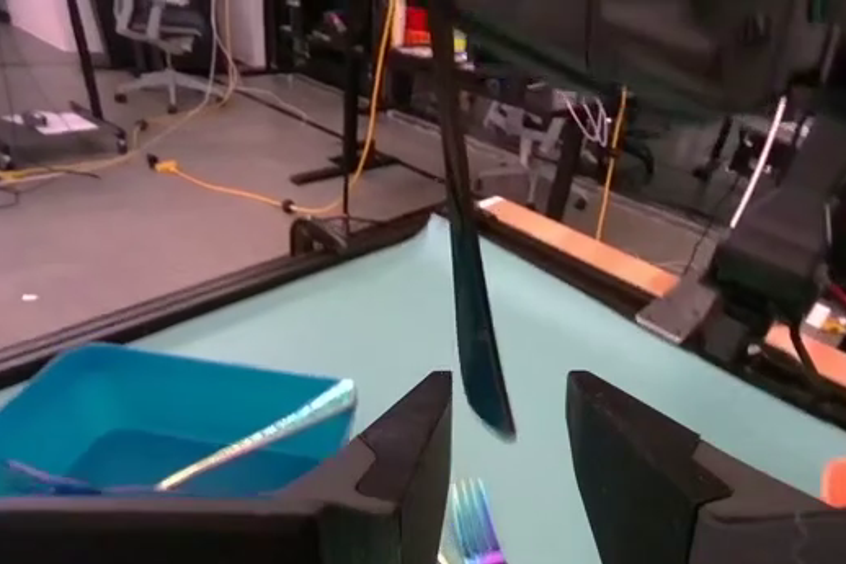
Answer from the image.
1. Drag the iridescent fork at column 258, row 442 horizontally toward the nearest side edge of the frame. Which of its sides is at the back, left or right?
right
2. Going to the iridescent fork at column 258, row 442 and then back again, does the gripper move rightward first, in the camera's view?
no
